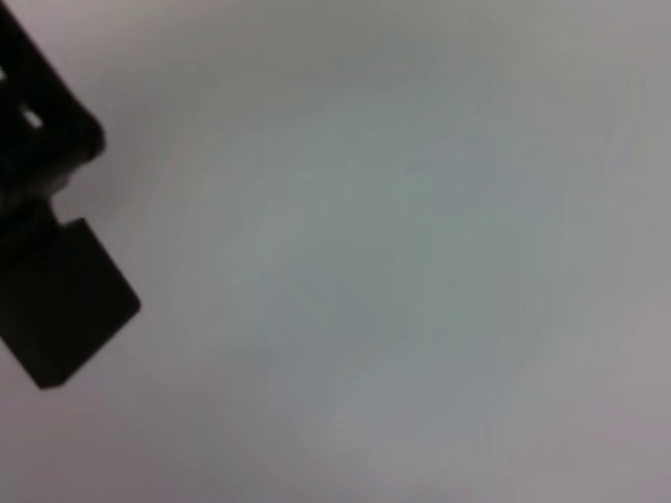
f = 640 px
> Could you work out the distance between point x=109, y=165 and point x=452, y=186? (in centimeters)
12.4cm
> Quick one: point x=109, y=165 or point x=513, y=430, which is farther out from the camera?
point x=109, y=165
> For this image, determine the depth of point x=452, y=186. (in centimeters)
21.3cm
